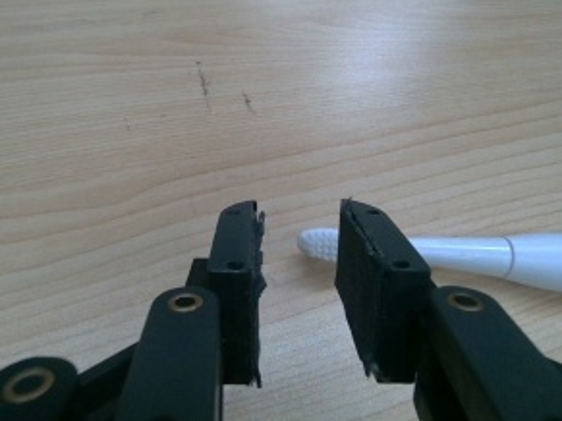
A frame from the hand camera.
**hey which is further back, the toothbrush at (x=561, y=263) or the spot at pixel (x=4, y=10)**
The spot at pixel (x=4, y=10), by depth.

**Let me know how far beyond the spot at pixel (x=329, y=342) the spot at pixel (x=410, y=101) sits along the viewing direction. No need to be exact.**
Something like 80mm.

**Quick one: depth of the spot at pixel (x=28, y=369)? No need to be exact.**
Around 58mm.

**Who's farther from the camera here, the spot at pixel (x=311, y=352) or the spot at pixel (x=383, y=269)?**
The spot at pixel (x=311, y=352) is deeper.

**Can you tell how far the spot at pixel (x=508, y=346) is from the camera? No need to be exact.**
Looks like 63mm.

